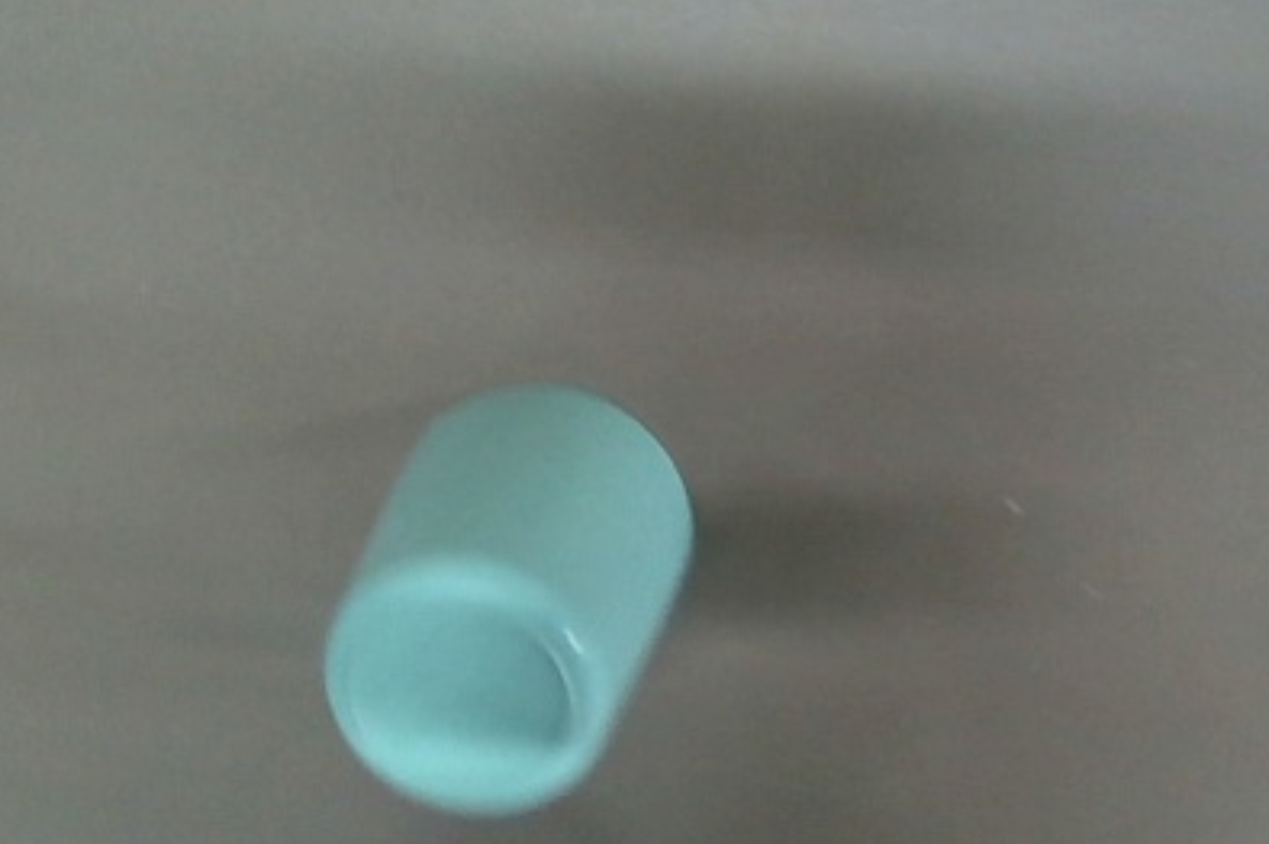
Looking at this photo, what's the depth of the light blue cup @ (513, 587)? Roughly is fine. Reply in plain English.
I'd estimate 235 millimeters.
How wide is the light blue cup @ (513, 587) where the fingers would close on it? Roughly is fine. Reply in plain English.
Roughly 61 millimeters.
